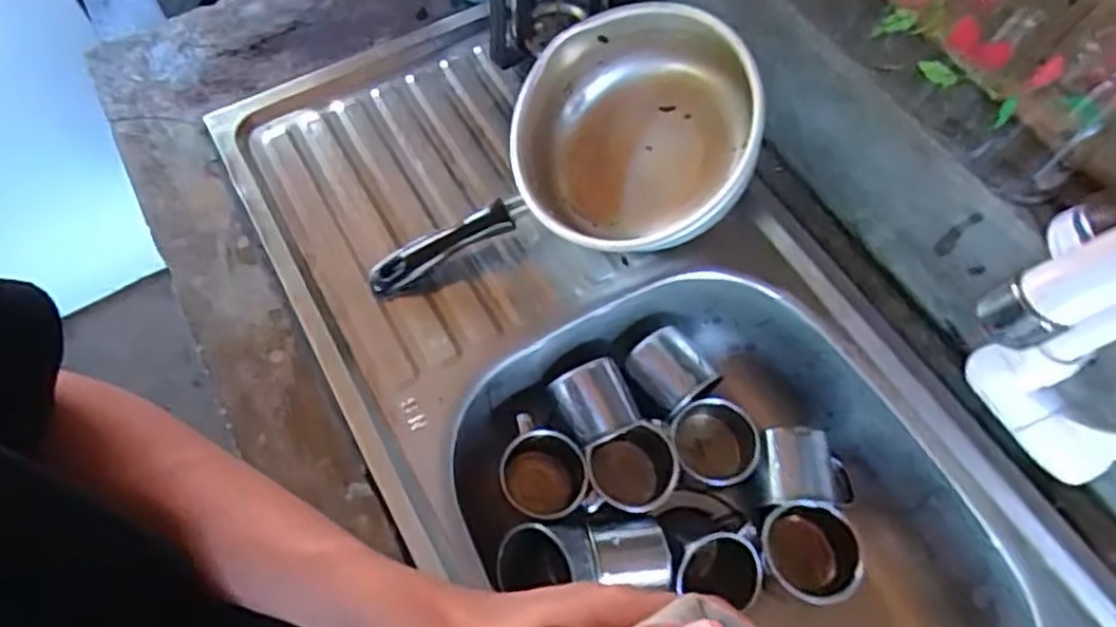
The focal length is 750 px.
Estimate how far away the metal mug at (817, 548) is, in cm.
58.7
